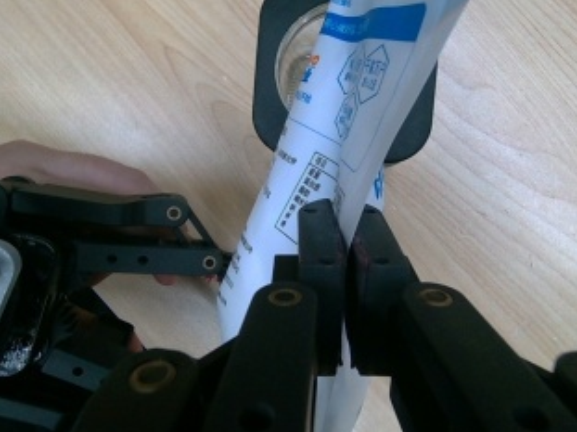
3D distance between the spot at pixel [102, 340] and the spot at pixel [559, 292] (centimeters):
24.8
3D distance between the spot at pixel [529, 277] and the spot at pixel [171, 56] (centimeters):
25.7
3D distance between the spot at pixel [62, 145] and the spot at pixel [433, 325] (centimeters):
26.5
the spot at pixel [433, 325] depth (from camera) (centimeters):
6.4
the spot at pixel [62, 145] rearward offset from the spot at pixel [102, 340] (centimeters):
9.7
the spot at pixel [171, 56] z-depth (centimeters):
25.2
